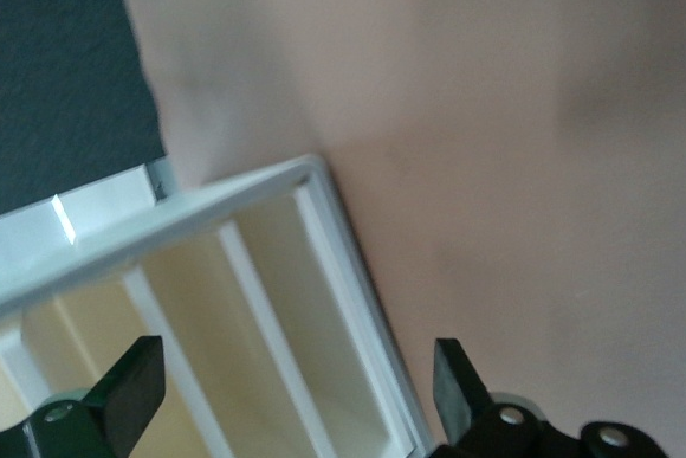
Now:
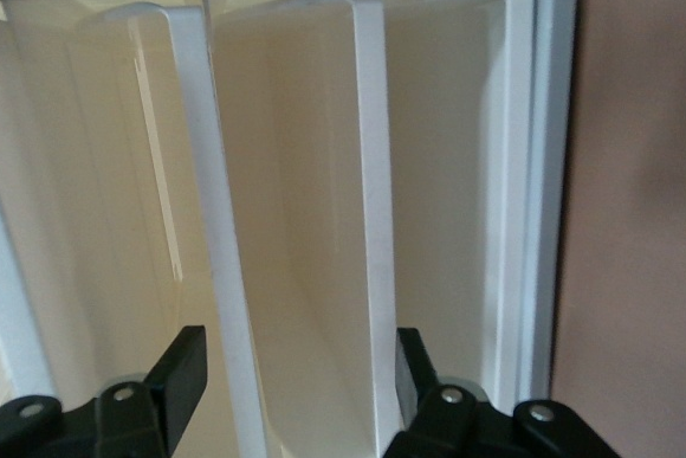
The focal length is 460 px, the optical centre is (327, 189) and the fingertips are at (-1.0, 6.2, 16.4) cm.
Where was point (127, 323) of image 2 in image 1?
out of view
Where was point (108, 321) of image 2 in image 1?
out of view
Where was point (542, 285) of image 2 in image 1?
[378, 327]
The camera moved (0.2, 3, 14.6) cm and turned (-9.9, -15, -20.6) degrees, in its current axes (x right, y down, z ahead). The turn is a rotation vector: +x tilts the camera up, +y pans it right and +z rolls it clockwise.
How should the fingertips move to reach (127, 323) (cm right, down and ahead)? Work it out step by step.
In image 1: out of view, so can't triangulate
Estimated depth ≈ 25.0 cm
Right of the camera = (x - centre x) · depth / focal length = (127 - 327) · 25.0 / 460 = -10.9 cm
Down from the camera = (y - centre y) · depth / focal length = (323 - 189) · 25.0 / 460 = 7.3 cm
From the fingertips = (right, down, depth) - fingertips = (-10.9, 7.3, 25.0) - (-1.0, 6.2, 16.4) = (-9.9, 1.1, 8.6) cm
Is that point where the fingertips would close? no
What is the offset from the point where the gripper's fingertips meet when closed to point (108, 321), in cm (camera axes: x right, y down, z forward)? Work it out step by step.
In image 1: out of view, so can't triangulate
Estimated depth ≈ 21.3 cm
Right of the camera ≈ -10.3 cm
Down from the camera ≈ 6.2 cm
From the fingertips = (right, down, depth) - fingertips = (-10.3, 6.2, 21.3) - (-1.0, 6.2, 16.4) = (-9.3, 0.0, 4.9) cm
Is that point where the fingertips would close? no
